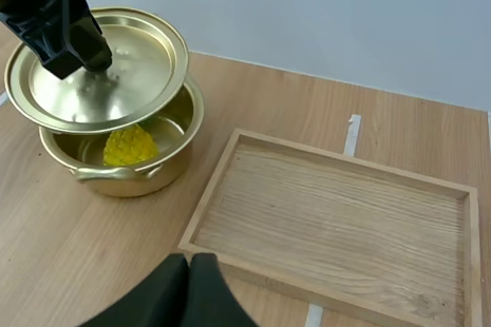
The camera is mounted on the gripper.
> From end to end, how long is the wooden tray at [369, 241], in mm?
I'd put the wooden tray at [369, 241] at 260 mm.
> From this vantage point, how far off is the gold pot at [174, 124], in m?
The depth is 0.462 m.
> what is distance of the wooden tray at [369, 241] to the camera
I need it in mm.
392 mm or so.
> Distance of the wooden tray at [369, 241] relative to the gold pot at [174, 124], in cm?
24.0 cm
